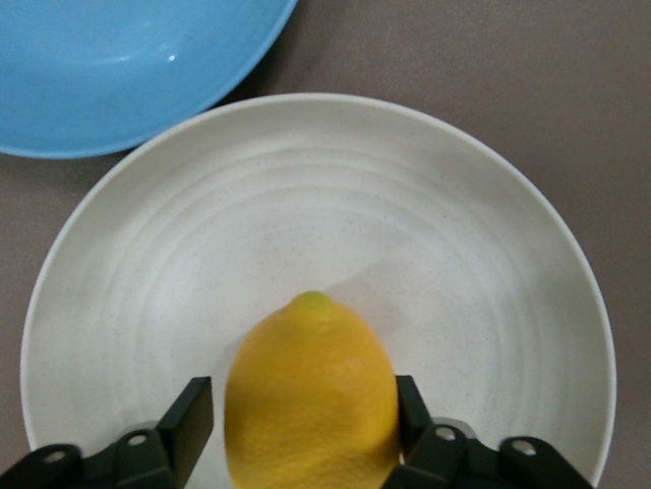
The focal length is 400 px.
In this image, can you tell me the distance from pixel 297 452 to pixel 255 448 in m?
0.014

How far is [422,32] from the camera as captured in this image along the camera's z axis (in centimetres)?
16.0

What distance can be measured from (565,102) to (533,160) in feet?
0.087

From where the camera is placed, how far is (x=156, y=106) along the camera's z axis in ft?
0.476

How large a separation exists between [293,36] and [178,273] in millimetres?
110

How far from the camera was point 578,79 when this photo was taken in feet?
0.532

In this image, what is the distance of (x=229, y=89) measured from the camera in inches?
5.31

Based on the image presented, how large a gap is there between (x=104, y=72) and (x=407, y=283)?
15.0 centimetres

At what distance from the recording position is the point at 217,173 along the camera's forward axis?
0.502 feet

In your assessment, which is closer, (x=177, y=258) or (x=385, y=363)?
(x=385, y=363)

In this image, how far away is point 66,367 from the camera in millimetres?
151

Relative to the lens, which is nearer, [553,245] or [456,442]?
[456,442]

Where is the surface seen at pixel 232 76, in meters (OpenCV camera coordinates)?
(-0.033, -0.059, 0.136)

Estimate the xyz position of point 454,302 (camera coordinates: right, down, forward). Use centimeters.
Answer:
(5.4, 2.4, 16.9)

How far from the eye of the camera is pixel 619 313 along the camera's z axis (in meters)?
0.176

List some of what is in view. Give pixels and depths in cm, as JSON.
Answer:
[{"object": "lemon", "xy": [310, 398], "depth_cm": 12.0}]

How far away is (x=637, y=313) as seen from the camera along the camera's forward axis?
0.578 feet

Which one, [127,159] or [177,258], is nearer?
[127,159]
